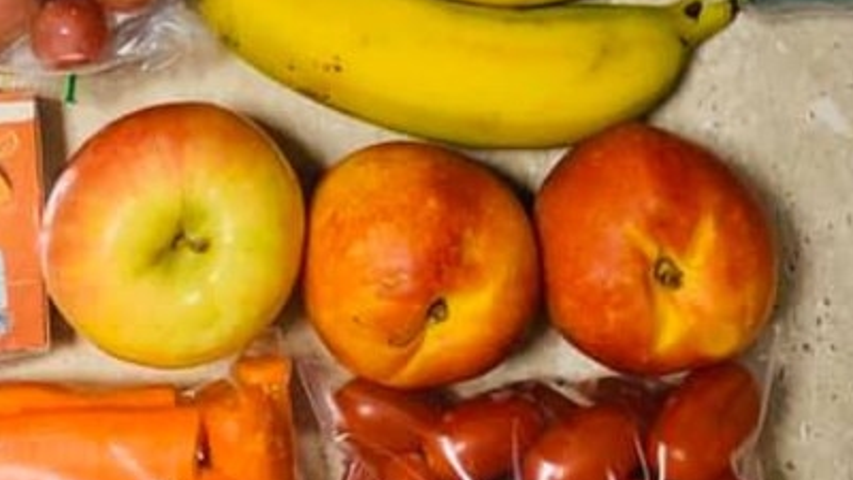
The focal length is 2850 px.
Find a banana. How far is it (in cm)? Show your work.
Location: (444, 48)
Endpoints: (197, 5), (674, 82)
Span in the image = sqrt((674 - 197)^2 + (82 - 5)^2) = 483 px
Actual span: about 13.9 cm
Depth = focal length * actual span / span in the image = 2850 * 13.9 / 483 = 82.0 cm
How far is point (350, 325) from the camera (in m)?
0.80
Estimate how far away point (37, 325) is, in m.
0.81
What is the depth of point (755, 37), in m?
0.87
